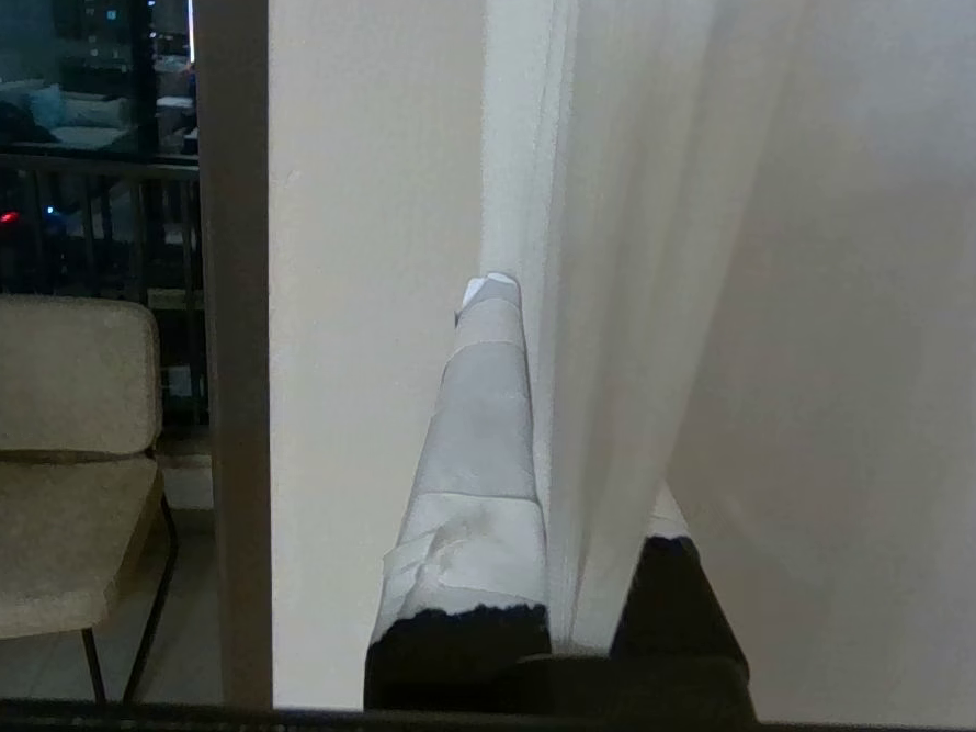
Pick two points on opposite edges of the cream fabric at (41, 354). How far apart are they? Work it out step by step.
True size ≈ 36.8 cm
Endpoints: (39, 449), (43, 297)
Apparent size = √((43 - 39)² + (449 - 297)²) = 152 px
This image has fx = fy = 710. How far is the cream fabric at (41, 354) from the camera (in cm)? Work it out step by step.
Distance = focal length × true size / apparent size = 710 × 36.8 / 152 = 171.9 cm
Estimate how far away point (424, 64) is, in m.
0.25
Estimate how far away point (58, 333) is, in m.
1.63
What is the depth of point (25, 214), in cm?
174.8
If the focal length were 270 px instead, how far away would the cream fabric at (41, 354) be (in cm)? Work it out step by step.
Distance = focal length × true size / apparent size = 270 × 36.8 / 152 = 65.4 cm
